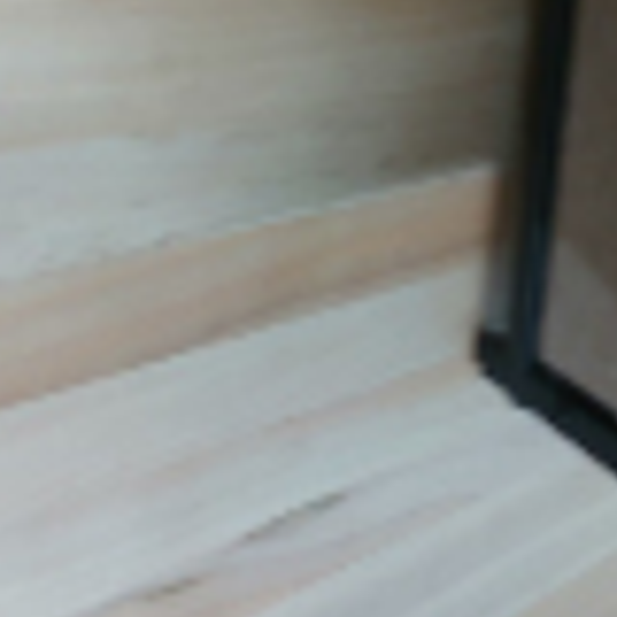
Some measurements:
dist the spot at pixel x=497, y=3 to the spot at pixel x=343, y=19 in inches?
About 3.8 inches.

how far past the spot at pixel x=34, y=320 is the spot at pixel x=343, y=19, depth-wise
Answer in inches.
About 2.2 inches.

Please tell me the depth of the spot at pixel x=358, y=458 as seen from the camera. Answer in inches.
About 18.5 inches.

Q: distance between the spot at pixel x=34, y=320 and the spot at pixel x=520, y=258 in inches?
About 9.8 inches.

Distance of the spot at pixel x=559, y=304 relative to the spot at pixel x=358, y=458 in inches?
About 4.5 inches.

